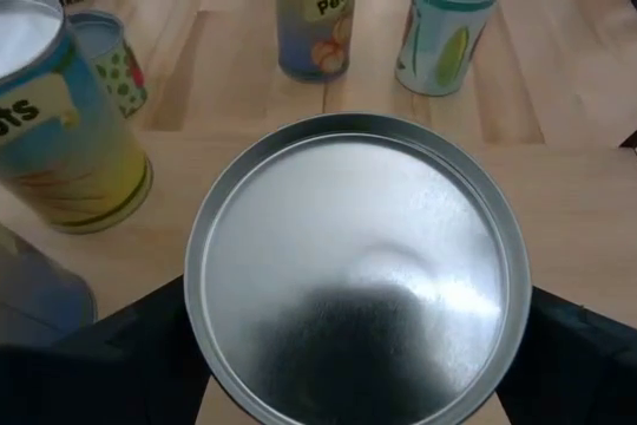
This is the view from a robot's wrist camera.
Query: What distance is the can at [30, 118] from the camera at in cm? Round it.
Result: 15
Query: For alignment with the can at [30, 118], is a left correction of the hand required? (Y/N)
Result: Y
Query: Homework: given the wrist camera view, must the robot's hand move up or down to point directly at the can at [30, 118]?
Result: up
